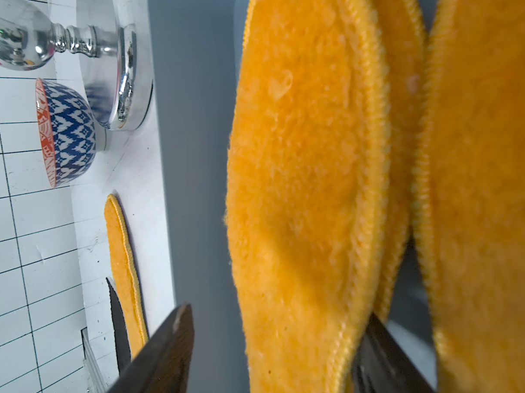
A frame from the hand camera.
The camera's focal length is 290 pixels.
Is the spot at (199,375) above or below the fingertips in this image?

below

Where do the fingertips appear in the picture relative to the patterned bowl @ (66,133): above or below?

below

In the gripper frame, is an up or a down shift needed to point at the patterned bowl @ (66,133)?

down

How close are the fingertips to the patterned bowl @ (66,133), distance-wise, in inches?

12.1

